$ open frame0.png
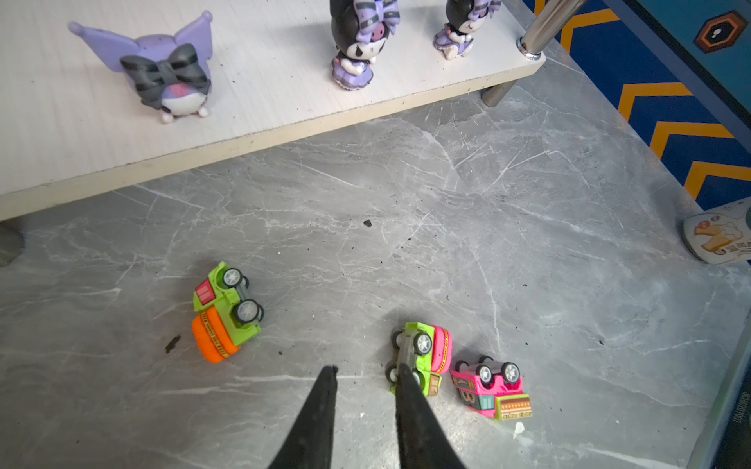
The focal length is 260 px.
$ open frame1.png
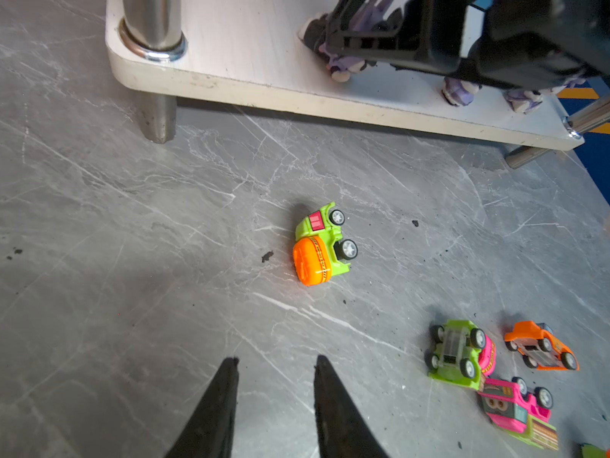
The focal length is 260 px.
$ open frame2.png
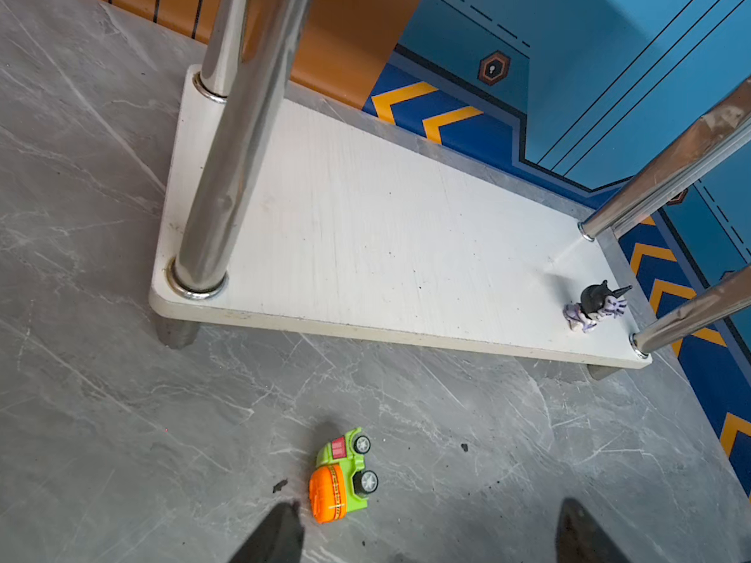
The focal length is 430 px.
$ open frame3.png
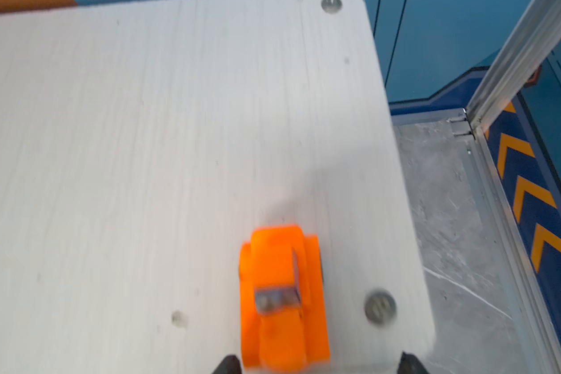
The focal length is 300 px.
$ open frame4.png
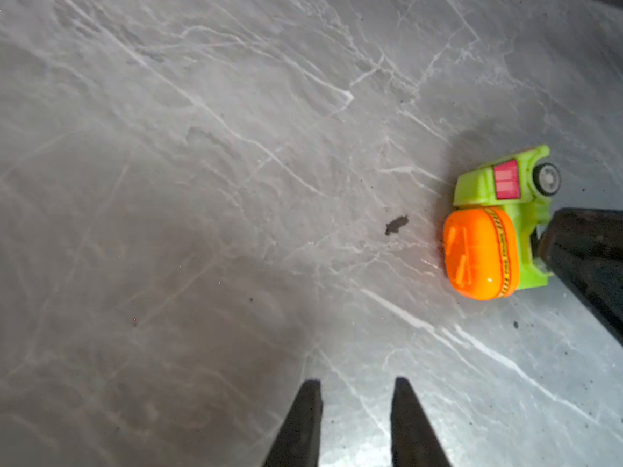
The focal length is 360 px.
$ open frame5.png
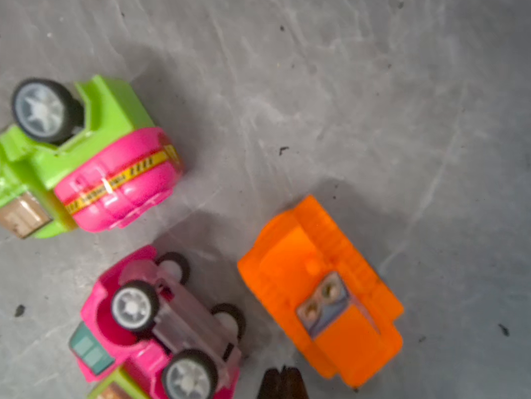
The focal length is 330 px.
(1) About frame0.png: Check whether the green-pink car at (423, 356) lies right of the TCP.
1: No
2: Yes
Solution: 2: Yes
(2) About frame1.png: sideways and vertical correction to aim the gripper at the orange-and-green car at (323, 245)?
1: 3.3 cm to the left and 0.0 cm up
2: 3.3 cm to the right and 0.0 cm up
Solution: 2: 3.3 cm to the right and 0.0 cm up
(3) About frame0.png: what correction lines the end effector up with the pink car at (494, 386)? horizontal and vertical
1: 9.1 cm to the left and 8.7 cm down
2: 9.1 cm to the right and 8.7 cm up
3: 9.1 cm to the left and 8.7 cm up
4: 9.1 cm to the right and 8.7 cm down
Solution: 4: 9.1 cm to the right and 8.7 cm down
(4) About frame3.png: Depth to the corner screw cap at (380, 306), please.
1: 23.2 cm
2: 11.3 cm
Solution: 2: 11.3 cm
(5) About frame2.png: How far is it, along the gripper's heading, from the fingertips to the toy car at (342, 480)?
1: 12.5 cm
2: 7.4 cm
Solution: 1: 12.5 cm
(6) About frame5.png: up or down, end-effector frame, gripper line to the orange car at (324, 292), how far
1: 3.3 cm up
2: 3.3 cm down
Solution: 1: 3.3 cm up
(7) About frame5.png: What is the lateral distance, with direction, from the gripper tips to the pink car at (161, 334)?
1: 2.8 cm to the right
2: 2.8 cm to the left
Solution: 2: 2.8 cm to the left
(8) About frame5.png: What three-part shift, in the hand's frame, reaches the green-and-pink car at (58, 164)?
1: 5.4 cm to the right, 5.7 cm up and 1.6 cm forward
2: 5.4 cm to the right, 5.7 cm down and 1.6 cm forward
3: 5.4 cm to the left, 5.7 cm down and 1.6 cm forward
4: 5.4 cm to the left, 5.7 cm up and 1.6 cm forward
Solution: 4: 5.4 cm to the left, 5.7 cm up and 1.6 cm forward
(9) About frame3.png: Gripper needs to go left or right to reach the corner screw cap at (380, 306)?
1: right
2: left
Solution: 1: right
